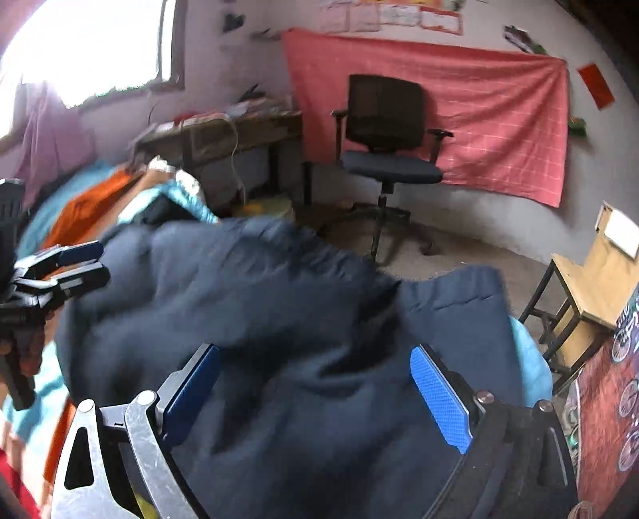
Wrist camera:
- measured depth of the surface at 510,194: 1128mm
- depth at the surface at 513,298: 988mm
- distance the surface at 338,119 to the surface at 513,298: 1276mm
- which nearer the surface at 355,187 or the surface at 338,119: the surface at 338,119
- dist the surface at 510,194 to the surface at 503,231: 273mm
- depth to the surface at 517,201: 1130mm
